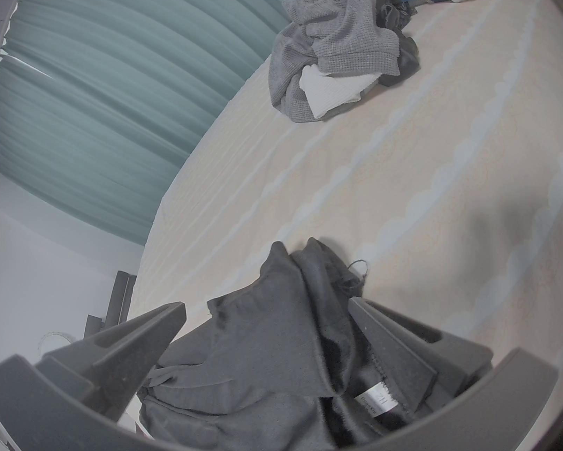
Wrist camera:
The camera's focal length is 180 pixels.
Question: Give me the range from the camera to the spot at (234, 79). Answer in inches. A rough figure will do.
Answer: 40 in

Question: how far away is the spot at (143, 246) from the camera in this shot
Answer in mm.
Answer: 2078 mm

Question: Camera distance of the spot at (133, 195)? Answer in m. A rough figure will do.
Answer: 1.50 m

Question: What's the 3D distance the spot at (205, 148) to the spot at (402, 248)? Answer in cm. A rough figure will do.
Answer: 87 cm

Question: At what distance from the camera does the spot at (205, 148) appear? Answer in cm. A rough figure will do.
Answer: 76 cm

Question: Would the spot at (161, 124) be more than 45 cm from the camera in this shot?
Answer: yes

